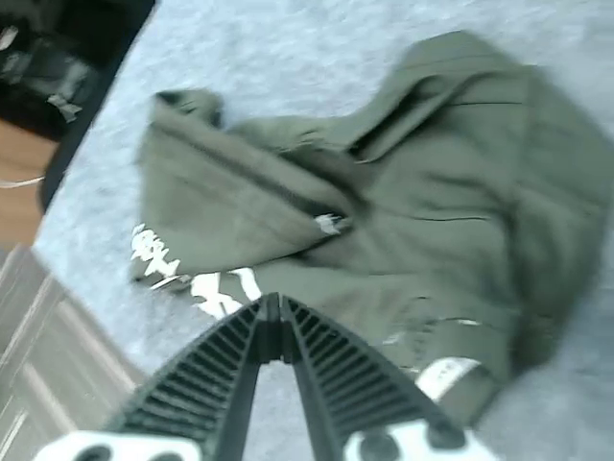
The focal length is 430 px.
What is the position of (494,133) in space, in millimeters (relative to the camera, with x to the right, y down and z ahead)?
(94, -48, 215)

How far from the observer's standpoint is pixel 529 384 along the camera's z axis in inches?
7.97

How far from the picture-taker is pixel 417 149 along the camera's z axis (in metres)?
0.231

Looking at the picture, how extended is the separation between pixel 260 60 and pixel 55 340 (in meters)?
1.328

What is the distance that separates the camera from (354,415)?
83 millimetres

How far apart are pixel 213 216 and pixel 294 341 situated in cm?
16.3

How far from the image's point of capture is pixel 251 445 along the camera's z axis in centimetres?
26.0

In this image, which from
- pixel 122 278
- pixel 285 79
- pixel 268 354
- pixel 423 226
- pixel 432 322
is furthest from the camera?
pixel 122 278

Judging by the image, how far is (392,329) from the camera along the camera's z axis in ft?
0.665

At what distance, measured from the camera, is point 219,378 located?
0.308 ft

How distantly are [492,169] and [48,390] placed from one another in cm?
147.1

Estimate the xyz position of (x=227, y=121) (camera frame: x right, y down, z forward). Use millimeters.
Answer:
(-55, -78, 309)

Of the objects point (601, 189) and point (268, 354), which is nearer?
point (268, 354)

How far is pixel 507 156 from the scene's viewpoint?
210mm

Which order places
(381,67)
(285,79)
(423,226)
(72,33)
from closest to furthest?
(423,226)
(381,67)
(285,79)
(72,33)

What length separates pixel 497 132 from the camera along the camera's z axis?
21.5cm

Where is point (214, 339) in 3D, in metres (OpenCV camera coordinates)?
(-0.023, 0.027, 0.109)

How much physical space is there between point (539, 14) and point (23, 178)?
4.596ft

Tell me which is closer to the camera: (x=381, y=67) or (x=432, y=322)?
(x=432, y=322)

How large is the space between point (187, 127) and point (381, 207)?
12.7cm

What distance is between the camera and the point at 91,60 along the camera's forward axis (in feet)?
4.538

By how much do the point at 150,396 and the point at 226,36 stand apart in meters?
0.296

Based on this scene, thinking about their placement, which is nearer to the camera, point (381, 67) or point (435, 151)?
point (435, 151)
